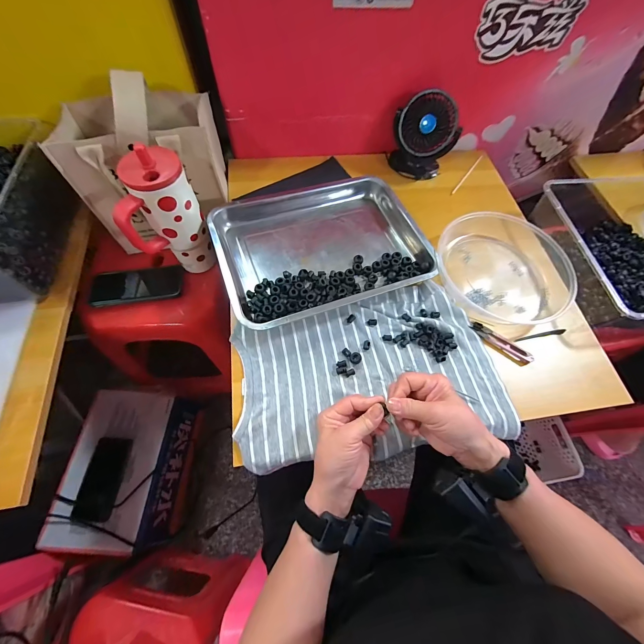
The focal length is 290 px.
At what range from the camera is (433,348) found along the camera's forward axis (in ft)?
1.480

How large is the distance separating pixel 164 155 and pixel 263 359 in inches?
13.04

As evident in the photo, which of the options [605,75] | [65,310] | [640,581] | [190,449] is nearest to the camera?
[640,581]

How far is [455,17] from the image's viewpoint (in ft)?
1.531

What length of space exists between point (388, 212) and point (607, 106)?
1.856ft

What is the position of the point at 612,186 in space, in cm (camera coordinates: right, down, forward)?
(66.7, -31.1, 67.0)

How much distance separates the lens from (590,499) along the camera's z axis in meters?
0.863

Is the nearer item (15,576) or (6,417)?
(6,417)

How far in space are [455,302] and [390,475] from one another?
24.00 inches

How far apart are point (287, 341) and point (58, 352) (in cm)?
38.0

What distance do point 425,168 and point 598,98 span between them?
401mm

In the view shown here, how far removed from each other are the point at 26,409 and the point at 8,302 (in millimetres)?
216

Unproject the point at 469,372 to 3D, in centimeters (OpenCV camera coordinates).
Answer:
(22.4, 7.7, 44.5)

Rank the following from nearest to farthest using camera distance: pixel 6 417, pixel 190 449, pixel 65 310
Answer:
pixel 6 417, pixel 65 310, pixel 190 449

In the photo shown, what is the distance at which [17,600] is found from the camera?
0.519 meters

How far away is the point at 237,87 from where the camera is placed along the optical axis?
51.2cm

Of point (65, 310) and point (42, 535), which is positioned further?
point (42, 535)

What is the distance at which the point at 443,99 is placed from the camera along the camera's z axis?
54.0 centimetres

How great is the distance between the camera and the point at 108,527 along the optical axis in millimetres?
611

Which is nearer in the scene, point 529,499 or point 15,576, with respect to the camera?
point 529,499

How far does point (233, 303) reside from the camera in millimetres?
427

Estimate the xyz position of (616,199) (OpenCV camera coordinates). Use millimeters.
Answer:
(680, -283, 675)

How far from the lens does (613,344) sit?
0.615m
